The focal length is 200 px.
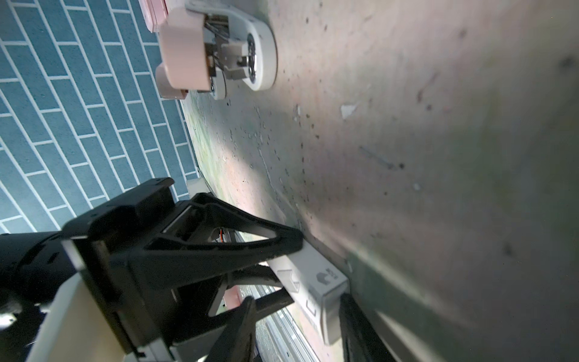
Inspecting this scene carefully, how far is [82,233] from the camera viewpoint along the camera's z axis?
0.265 feet

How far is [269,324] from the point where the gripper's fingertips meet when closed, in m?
0.26

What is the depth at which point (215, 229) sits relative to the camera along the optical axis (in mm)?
133

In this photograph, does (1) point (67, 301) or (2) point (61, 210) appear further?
(2) point (61, 210)

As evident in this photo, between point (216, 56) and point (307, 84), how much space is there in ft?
0.15

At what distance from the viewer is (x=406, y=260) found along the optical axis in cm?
6.5

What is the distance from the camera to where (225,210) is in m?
0.13

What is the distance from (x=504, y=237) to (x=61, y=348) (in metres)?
0.14

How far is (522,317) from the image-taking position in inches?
1.71

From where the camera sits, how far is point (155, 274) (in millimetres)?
90

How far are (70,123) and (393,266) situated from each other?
751mm

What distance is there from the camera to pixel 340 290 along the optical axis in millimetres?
93

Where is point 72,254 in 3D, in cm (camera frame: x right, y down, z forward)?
(-9.0, 2.5, 8.2)

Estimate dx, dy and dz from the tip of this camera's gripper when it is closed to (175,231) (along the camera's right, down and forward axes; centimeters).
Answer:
(-6.1, -3.0, 1.2)

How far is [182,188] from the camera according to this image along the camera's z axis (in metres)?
0.69

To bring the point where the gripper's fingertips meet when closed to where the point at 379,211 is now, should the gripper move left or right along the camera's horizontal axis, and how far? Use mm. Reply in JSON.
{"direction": "right", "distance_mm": 30}

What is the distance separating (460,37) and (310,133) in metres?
0.06

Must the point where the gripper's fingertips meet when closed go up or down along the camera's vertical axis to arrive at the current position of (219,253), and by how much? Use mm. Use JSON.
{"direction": "up", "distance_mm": 23}

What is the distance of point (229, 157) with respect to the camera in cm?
23.8

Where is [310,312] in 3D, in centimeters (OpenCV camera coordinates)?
(0.8, 5.6, 9.9)

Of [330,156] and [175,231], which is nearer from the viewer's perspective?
[330,156]

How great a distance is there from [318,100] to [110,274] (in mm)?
112

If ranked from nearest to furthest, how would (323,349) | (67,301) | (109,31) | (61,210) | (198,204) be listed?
(67,301), (198,204), (323,349), (109,31), (61,210)

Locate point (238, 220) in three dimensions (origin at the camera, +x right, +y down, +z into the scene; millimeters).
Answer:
(-34, 18, 127)

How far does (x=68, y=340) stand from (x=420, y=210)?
0.13 metres

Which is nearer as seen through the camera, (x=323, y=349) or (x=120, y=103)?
(x=323, y=349)

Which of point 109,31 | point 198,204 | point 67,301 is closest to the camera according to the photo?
point 67,301
